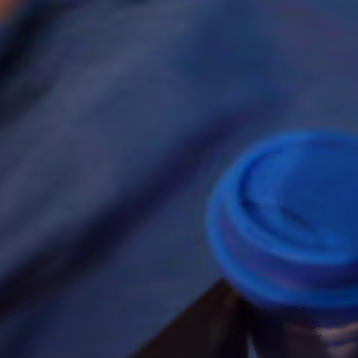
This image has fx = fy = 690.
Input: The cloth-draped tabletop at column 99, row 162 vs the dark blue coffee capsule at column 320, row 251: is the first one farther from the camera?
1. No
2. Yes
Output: 2
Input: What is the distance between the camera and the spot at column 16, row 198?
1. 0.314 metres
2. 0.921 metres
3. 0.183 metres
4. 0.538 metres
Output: 1
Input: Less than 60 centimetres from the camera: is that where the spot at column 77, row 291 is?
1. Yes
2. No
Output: 1
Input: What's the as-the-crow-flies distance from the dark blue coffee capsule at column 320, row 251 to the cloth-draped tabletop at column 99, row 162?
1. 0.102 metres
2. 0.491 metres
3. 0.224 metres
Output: 3
